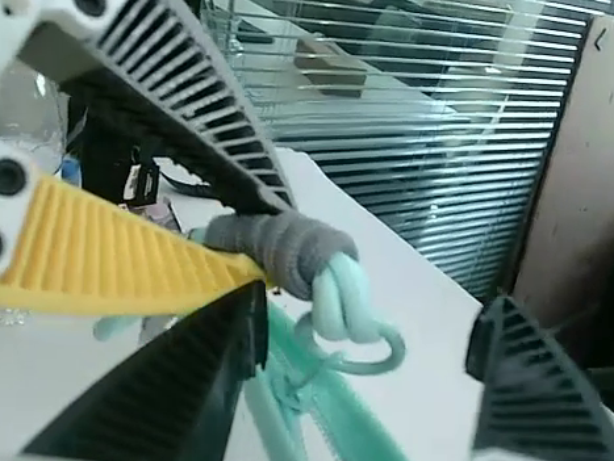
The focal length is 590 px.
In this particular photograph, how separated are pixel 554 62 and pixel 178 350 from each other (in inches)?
44.33

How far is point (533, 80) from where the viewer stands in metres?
1.07

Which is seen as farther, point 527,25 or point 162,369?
point 527,25

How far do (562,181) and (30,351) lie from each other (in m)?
0.94

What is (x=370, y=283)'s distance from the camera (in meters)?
0.56

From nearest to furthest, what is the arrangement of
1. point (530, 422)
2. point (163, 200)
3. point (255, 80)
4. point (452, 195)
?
1. point (530, 422)
2. point (163, 200)
3. point (255, 80)
4. point (452, 195)

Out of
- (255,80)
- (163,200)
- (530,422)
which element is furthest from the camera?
(255,80)

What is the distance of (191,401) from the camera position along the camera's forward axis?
97 millimetres

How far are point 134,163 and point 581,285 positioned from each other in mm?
1081

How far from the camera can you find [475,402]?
458 mm

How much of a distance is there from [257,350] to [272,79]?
72.9cm

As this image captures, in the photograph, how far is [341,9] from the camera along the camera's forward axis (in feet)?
2.73

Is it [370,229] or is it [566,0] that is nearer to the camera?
[370,229]

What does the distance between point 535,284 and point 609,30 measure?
19.35 inches

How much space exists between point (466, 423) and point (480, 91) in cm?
73.0

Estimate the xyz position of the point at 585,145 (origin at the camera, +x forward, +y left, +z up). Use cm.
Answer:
(105.7, -49.5, 15.2)

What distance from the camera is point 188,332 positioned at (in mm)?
114

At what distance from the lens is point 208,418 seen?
99 mm

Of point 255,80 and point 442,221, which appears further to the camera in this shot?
point 442,221

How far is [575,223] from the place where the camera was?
3.798 feet

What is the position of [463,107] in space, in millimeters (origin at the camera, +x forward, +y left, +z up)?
(1029, -273, 216)

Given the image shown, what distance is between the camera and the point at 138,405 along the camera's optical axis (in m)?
0.09

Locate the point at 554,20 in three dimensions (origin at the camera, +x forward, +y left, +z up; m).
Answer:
(1.025, -0.430, 0.366)
